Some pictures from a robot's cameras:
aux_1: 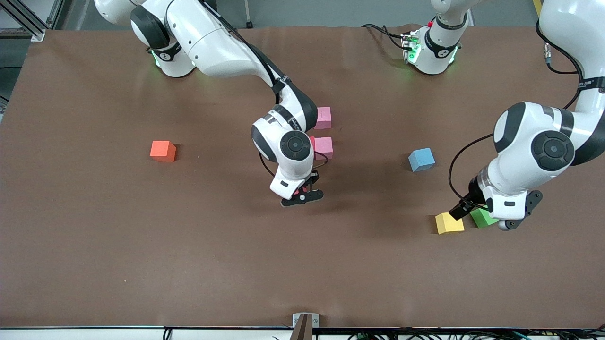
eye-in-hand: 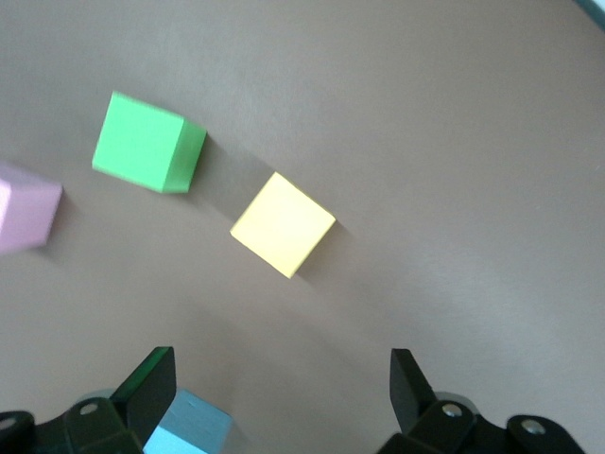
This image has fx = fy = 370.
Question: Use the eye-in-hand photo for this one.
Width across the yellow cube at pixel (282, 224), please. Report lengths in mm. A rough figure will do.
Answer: 62 mm

